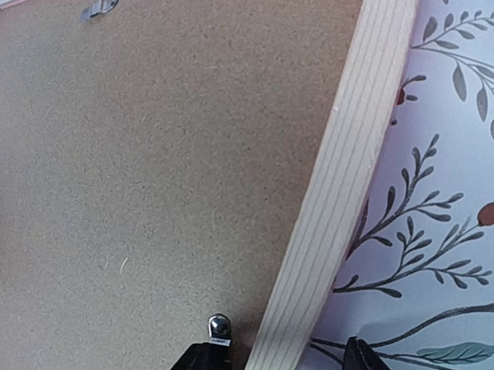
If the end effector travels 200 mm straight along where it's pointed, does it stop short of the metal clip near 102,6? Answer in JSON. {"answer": false}
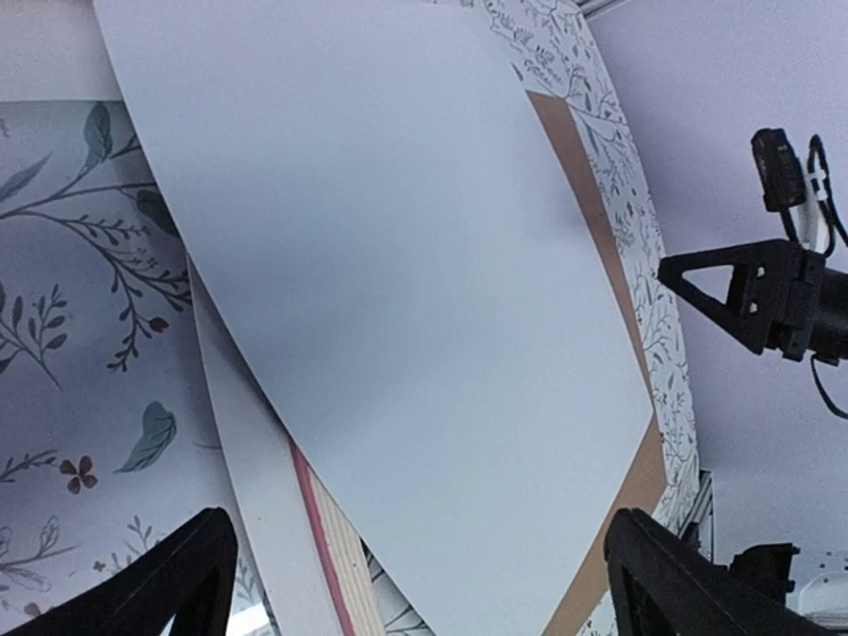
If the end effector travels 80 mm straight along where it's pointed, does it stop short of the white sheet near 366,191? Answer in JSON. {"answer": true}
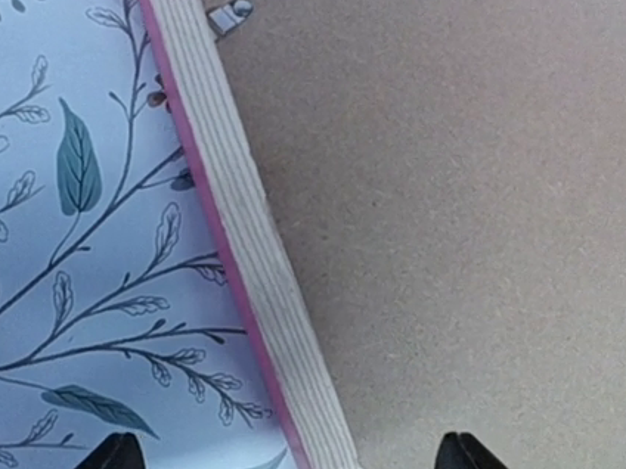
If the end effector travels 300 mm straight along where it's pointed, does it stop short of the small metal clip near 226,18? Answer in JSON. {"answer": false}
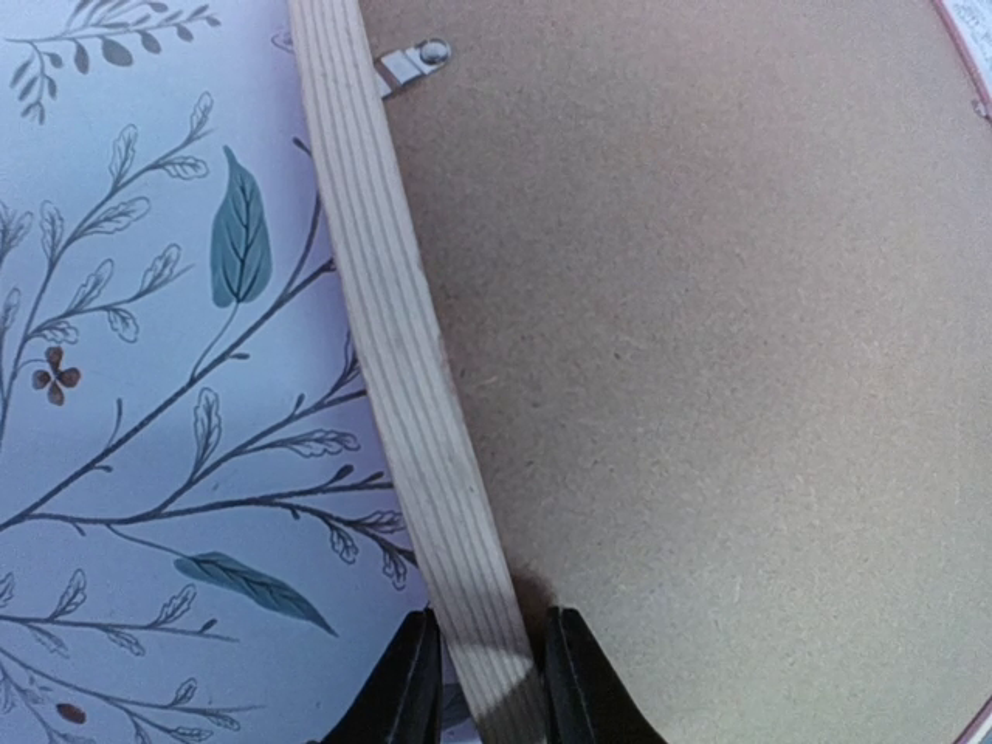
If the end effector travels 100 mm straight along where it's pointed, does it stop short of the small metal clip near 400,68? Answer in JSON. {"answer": false}
